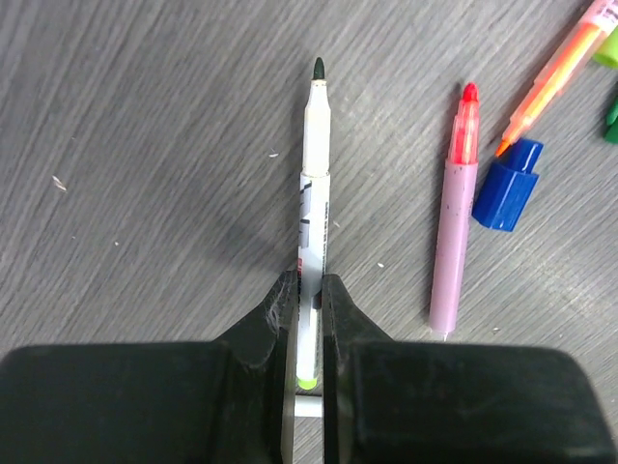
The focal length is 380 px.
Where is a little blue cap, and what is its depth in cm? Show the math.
Location: (509, 184)
Opposite edges: (490, 227), (528, 139)
Size in pixels = √((528 − 490)² + (227 − 139)²) = 96 px
Actual size ≈ 3.3 cm
Distance from the camera = focal length × actual size / size in pixels = 380 × 3.3 / 96 = 13.1 cm
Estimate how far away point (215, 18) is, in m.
0.112
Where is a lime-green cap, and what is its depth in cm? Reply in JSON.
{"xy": [602, 57], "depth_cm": 12.1}
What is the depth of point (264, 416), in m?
0.066
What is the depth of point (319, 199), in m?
0.125
